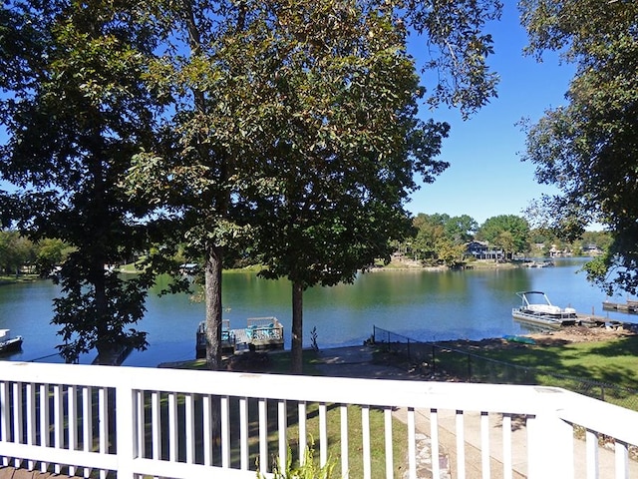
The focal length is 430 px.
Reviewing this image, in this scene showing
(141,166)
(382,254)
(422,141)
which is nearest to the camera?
(141,166)

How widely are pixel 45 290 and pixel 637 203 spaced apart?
50.7m

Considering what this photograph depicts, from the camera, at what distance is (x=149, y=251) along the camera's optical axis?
723 centimetres

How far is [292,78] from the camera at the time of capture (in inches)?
201

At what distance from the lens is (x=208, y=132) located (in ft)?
17.5

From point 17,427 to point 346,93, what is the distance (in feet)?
14.0

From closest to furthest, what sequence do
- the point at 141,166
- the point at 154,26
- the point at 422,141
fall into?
1. the point at 141,166
2. the point at 154,26
3. the point at 422,141

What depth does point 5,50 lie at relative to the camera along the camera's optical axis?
18.6 ft

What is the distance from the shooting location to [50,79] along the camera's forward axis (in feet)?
18.4

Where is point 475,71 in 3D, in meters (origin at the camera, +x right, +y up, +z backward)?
(1.78, 1.92, -4.88)

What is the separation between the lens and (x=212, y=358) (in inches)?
256

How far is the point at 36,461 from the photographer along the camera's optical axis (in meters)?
2.60

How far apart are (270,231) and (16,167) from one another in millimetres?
3759

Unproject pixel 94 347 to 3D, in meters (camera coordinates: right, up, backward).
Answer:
(-3.56, -1.71, -6.75)

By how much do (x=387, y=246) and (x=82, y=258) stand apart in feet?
16.3

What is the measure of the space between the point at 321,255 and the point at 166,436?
11.2 feet

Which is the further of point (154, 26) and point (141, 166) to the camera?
point (154, 26)

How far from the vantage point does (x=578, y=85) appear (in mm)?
6977

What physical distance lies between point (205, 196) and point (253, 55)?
205cm

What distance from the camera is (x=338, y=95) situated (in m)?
4.93

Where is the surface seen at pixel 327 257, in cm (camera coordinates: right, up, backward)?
(13, -29, -679)

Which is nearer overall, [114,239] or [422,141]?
[114,239]

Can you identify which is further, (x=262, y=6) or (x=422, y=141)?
(x=422, y=141)
